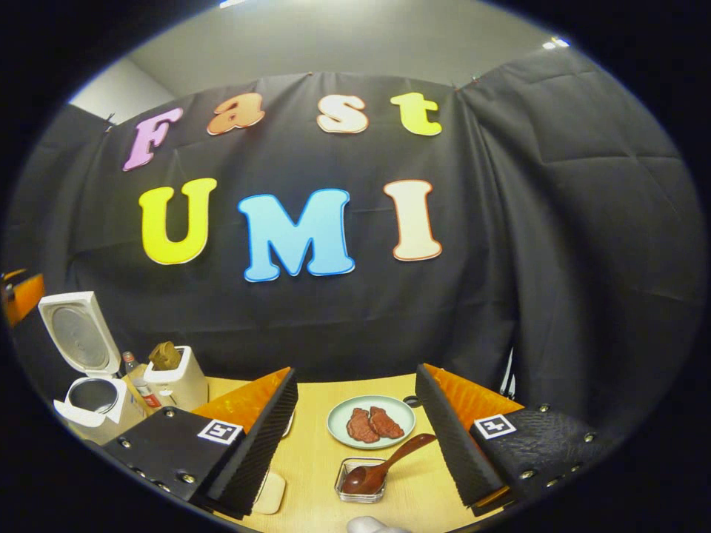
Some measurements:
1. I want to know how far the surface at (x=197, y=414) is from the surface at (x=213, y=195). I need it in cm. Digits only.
78.1
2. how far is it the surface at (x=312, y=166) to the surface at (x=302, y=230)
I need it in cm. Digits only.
25.2
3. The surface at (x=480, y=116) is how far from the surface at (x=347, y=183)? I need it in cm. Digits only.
79.5
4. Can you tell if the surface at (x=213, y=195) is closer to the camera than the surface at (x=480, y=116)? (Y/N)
Y
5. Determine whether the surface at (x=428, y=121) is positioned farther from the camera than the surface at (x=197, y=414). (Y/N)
Y
